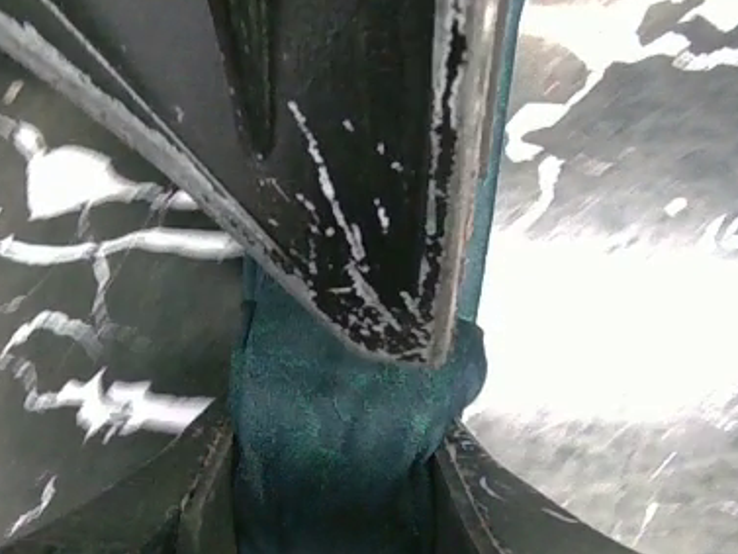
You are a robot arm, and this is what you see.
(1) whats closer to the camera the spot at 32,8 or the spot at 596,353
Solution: The spot at 32,8.
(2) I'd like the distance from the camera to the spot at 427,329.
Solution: 9.4 cm.
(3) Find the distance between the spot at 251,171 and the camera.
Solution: 8.4 cm.
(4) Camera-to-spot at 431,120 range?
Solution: 7.3 cm.
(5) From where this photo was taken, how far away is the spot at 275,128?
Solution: 8.0 cm.
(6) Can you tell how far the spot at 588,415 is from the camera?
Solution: 15.3 cm.
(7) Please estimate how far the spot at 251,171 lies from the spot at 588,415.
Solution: 9.8 cm.
